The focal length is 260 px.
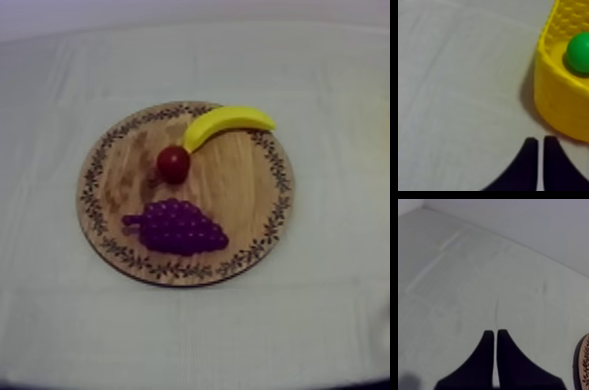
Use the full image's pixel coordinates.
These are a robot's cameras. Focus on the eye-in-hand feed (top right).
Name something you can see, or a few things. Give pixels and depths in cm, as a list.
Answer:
- pear (586, 52): 36.5 cm

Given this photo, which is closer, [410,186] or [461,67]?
[410,186]

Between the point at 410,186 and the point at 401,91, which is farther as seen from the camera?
the point at 401,91

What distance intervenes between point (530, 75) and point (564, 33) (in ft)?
0.341

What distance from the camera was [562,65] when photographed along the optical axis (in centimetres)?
39.8

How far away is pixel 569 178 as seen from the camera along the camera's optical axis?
0.258 feet

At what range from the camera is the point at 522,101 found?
13.62 inches

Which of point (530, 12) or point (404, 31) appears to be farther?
point (530, 12)

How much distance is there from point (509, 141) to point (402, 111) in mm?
134

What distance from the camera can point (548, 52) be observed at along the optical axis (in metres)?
0.395

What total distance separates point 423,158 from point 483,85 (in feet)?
0.423

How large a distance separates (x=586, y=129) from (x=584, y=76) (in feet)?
0.424

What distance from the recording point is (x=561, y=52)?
41.2 cm

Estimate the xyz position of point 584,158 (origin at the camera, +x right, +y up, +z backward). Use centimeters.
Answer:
(11.4, -8.2, -31.3)

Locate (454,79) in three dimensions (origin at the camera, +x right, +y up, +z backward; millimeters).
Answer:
(-52, 21, -345)

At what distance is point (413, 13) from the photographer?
1.326 ft

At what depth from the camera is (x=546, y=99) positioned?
294 millimetres

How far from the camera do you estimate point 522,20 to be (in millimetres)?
450
